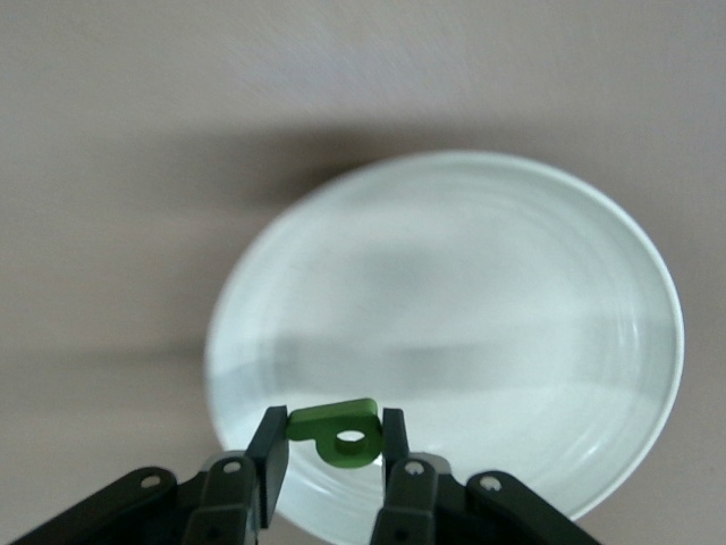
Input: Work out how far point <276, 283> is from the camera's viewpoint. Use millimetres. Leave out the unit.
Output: 181
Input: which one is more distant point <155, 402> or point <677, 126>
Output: point <155, 402>
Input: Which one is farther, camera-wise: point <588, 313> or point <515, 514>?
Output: point <588, 313>
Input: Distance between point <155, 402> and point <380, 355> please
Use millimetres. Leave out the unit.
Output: 115
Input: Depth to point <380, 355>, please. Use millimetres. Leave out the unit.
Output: 202
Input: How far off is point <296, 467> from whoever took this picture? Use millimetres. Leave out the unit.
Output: 212
